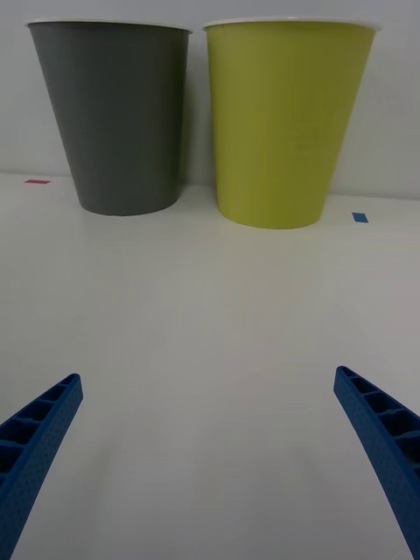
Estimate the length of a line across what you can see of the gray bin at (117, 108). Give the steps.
Real size ≈ 23.2 cm
Edge pixels: (98, 213), (109, 22)
Size in pixels = √((109 − 98)² + (213 − 22)²) = 191 px
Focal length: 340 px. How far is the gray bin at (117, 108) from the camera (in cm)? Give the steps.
Distance from the camera = focal length × real size ÷ size in pixels = 340 × 23.2 ÷ 191 = 41.3 cm
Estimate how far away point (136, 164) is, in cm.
46.2
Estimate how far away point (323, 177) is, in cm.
44.9
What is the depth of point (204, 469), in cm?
19.4
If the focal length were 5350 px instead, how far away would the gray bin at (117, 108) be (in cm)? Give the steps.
Distance from the camera = focal length × real size ÷ size in pixels = 5350 × 23.2 ÷ 191 = 649.8 cm
